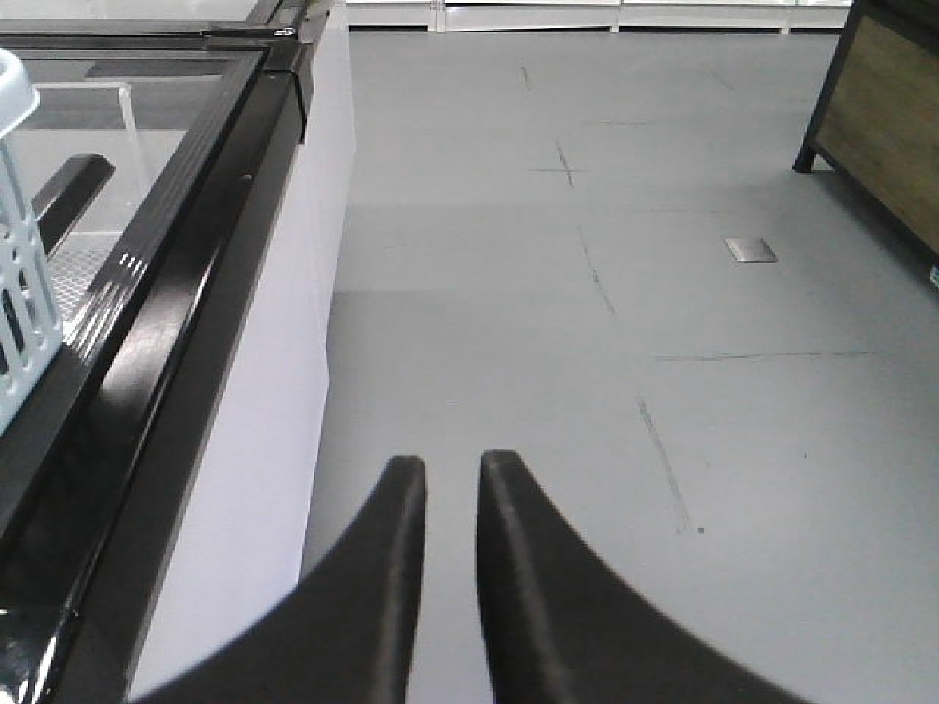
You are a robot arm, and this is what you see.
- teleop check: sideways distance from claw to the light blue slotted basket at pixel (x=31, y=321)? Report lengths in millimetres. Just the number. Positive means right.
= -201
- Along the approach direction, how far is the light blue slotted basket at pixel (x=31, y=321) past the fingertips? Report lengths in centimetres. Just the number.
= 23
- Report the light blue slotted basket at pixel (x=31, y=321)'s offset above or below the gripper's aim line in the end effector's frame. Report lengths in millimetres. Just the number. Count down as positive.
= 61
